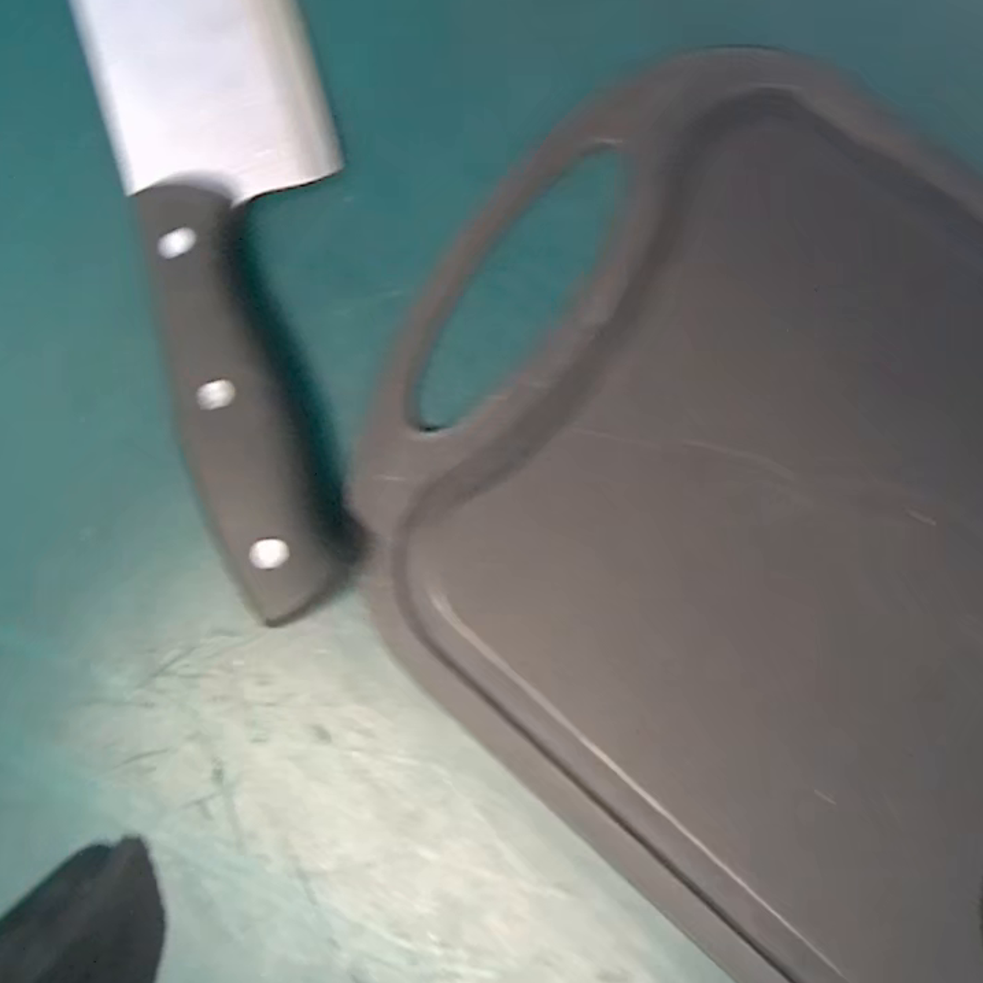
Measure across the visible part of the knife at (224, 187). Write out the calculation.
Actual size ≈ 6.7 cm
Edge pixels: (133, 211), (340, 159)
Apparent size = √((340 - 133)² + (211 - 159)²) = 213 px
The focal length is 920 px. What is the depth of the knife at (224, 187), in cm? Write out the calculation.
Depth = focal length · actual size / apparent size = 920 · 6.7 / 213 = 28.9 cm
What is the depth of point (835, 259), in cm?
26.7
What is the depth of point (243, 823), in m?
0.273
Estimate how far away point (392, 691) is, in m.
0.271
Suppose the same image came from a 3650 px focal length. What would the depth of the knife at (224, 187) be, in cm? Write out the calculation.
Depth = focal length · actual size / apparent size = 3650 · 6.7 / 213 = 114.8 cm
